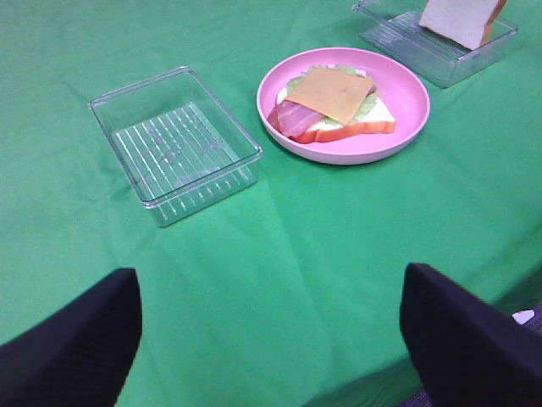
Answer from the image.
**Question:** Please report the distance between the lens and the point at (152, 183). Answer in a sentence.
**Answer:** Its depth is about 47.5 centimetres.

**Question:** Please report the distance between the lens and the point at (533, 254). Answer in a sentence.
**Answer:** Its depth is about 41.2 centimetres.

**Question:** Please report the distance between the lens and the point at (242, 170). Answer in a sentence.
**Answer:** Its depth is about 44.2 centimetres.

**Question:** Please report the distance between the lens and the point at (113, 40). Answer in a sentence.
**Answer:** Its depth is about 67.9 centimetres.

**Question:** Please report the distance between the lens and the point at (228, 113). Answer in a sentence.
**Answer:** Its depth is about 47.6 centimetres.

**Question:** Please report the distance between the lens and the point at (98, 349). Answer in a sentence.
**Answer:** Its depth is about 9.4 centimetres.

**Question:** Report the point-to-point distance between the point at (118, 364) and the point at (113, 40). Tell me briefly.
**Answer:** Roughly 67.3 centimetres in a straight line.

